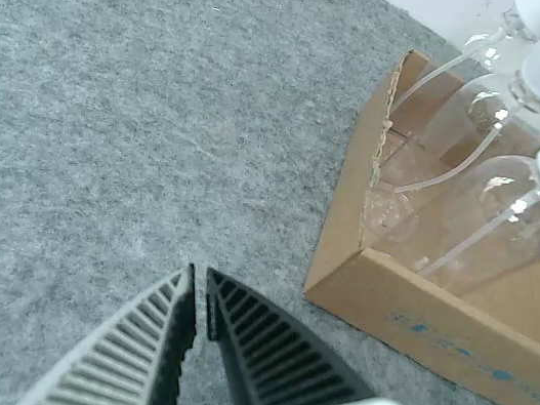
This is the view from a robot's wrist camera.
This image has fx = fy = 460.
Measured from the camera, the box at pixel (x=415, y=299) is 6.9 in away.
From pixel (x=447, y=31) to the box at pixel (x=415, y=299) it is 12.2 in.
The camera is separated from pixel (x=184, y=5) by 10.4 in.
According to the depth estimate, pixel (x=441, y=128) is 8.8 in from the camera.
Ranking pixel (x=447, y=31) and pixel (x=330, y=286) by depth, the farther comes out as pixel (x=447, y=31).
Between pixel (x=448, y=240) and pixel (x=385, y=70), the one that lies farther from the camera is pixel (x=385, y=70).
